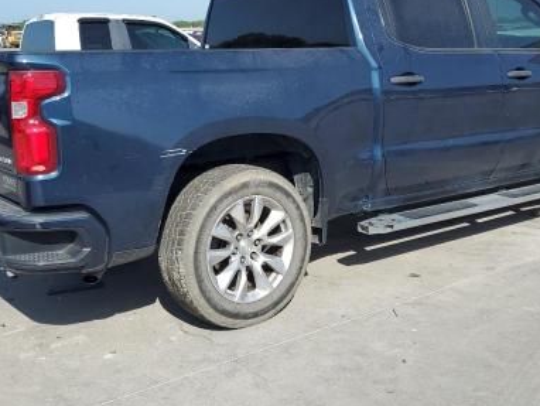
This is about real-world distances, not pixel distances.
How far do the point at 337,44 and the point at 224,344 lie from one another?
73.0 inches

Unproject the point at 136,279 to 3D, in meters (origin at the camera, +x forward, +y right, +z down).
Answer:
(4.64, -0.85, 0.48)

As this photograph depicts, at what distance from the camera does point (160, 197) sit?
3.47 metres

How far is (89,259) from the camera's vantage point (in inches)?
131

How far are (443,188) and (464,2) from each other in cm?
126

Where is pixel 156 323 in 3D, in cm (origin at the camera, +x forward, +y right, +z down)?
(395, -61, 64)

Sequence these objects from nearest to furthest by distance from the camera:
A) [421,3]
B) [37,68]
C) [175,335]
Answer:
[37,68] → [175,335] → [421,3]

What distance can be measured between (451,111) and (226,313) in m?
1.94

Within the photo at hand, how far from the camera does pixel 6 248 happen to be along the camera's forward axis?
3236 millimetres

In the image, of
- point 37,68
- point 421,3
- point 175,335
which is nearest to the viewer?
point 37,68

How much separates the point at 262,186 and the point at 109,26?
584cm

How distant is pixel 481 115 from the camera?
185 inches

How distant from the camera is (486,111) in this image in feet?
15.5

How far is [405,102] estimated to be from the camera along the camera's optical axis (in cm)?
426

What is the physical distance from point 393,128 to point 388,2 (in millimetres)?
787

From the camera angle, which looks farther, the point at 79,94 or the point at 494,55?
the point at 494,55

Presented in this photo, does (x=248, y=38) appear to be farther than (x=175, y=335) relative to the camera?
Yes

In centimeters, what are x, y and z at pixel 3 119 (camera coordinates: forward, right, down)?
(326, -120, -38)

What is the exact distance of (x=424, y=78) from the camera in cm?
433

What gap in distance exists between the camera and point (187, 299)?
11.9 feet

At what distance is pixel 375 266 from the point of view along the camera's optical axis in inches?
187

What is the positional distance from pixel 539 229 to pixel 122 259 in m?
3.47

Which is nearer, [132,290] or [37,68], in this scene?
[37,68]
